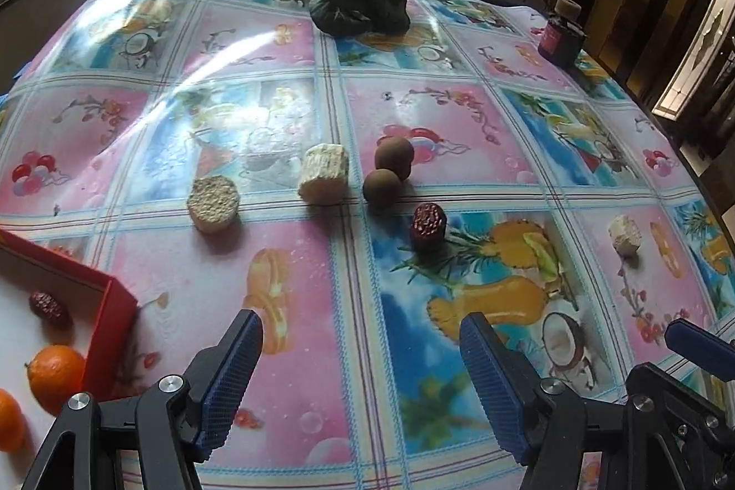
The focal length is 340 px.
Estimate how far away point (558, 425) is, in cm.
5.8
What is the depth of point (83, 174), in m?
0.19
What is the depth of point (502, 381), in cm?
7.8
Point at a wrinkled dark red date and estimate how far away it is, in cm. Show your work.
Location: (430, 221)
Endpoints: (428, 202), (428, 251)
Size in pixels = 251 - 202 = 49 px
Physical size ~ 2.5 cm
Distance = focal length * physical size / size in pixels = 340 * 2.5 / 49 = 17.3 cm
